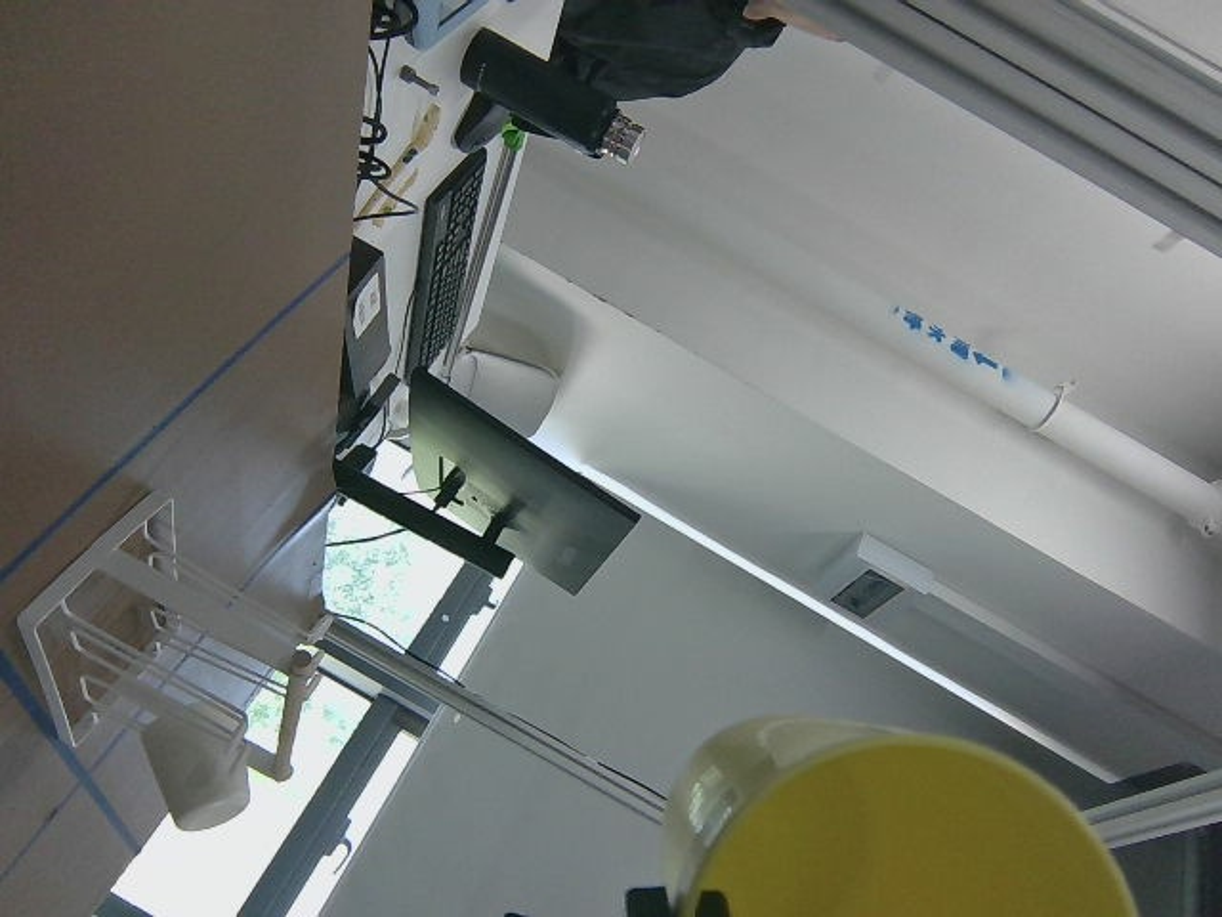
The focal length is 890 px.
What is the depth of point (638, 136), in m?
1.06
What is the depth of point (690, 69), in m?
1.49
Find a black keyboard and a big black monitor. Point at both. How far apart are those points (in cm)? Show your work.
Black keyboard: pixel (447, 230), depth ≈ 126.4 cm
Big black monitor: pixel (527, 505), depth ≈ 116.2 cm
Gap across the image ≈ 40.6 cm
Depth gap = 126.4 - 116.2 = 10.2 cm
Distance = √(gap across the image² + depth gap²) = √(40.6² + 10.2²) = 41.9 cm
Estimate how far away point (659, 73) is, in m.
1.51
